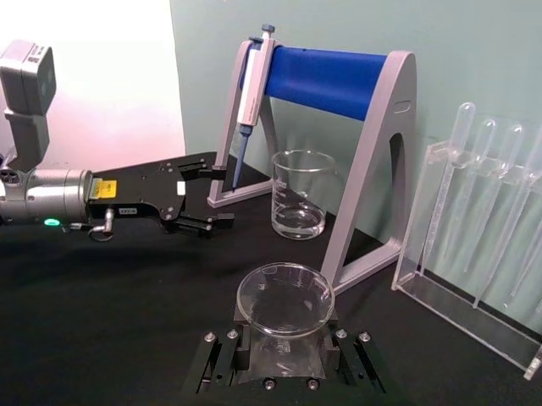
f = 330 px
**Question:** Find the distance between the spot at <54, 36> and the camera.
**Answer:** 80.1cm

**Question:** Please report the distance between the lens and the spot at <276, 203>.
**Answer:** 50.5cm

**Question:** What's the additional depth of the spot at <243, 173> compared with the spot at <371, 196>?
**Answer:** 22.6cm

**Question:** How far would I have to move to get from the spot at <246, 101> to the spot at <276, 203> in a straight line?
**Answer:** 15.5cm

**Question:** 30cm — is the spot at <246, 101> closer than that to the camera? Return a boolean.
**Answer:** False

**Question:** Roughly how much farther back than the spot at <402, 17> is the spot at <77, 140>?
**Answer:** 52.7cm

